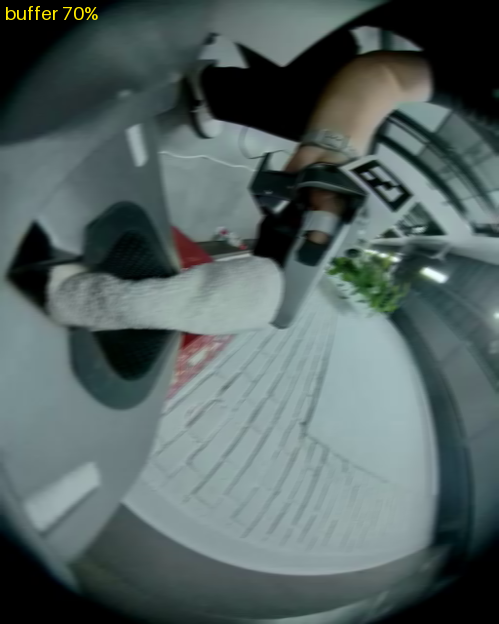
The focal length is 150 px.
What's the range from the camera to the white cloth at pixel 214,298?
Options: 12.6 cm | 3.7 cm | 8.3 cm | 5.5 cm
8.3 cm
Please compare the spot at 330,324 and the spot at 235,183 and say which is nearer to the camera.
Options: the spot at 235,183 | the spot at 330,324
the spot at 235,183
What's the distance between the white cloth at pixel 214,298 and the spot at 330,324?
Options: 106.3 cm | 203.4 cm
106.3 cm
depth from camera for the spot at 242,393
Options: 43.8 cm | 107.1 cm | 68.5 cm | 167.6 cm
43.8 cm
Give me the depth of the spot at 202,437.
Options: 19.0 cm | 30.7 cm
30.7 cm
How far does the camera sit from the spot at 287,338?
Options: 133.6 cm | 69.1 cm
69.1 cm
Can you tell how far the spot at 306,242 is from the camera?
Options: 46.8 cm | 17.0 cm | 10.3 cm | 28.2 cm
10.3 cm
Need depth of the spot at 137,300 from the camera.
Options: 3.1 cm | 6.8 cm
6.8 cm
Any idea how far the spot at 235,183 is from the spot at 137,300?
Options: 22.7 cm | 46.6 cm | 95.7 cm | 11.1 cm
95.7 cm
